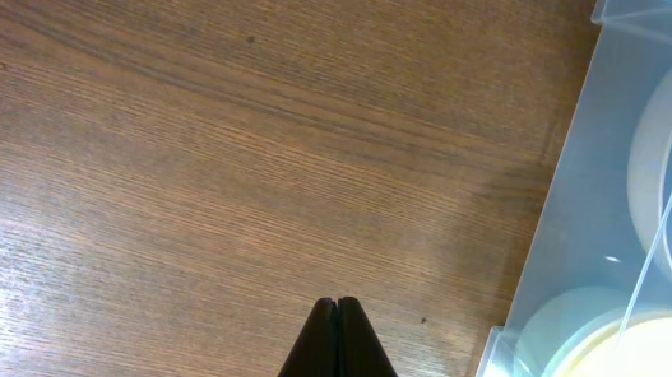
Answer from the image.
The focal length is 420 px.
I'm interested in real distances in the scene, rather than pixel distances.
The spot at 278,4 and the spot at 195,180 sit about 11.2 centimeters from each other.
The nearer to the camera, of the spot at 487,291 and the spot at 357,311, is the spot at 357,311.
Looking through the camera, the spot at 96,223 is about 24.7 centimeters away.
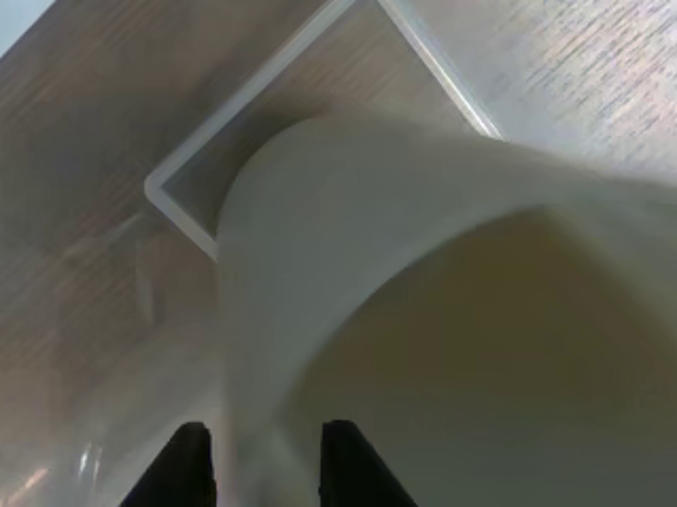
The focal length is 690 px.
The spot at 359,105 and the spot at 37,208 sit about 7.9 centimeters from each other.
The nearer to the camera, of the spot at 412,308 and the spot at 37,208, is the spot at 37,208.
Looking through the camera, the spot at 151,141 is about 15.2 centimeters away.
